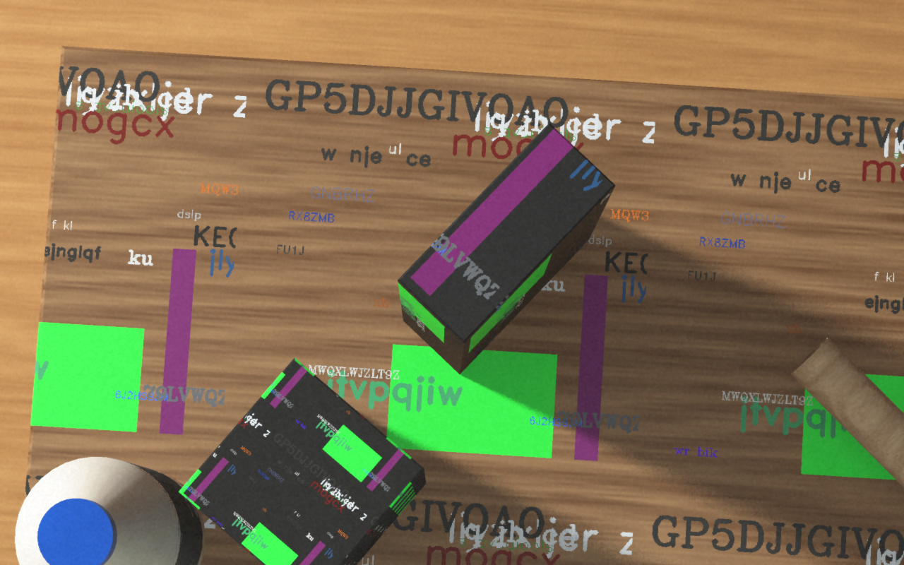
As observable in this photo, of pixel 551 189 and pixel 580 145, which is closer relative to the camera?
pixel 551 189

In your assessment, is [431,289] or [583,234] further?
[583,234]

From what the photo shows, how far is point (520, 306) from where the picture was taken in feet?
3.744

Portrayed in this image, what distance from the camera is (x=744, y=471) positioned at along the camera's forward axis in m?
1.165

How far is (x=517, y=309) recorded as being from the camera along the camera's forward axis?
3.723ft

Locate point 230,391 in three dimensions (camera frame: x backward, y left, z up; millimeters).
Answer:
(-1167, 106, -52)

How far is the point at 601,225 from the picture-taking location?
1.177m

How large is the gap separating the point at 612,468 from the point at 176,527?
23.5cm

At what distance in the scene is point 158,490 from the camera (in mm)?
1027

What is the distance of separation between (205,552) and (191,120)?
0.682ft

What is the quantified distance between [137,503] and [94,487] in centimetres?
1.9

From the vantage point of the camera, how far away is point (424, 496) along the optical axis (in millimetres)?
1163

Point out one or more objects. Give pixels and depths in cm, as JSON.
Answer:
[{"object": "bottle", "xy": [108, 518], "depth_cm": 96.9}]

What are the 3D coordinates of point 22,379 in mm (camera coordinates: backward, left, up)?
(-1837, 323, -73)

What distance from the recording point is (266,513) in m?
0.955

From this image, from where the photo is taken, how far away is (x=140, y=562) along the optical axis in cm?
100.7

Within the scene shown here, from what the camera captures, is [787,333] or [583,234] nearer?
[583,234]

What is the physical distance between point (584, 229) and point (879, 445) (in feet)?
0.616
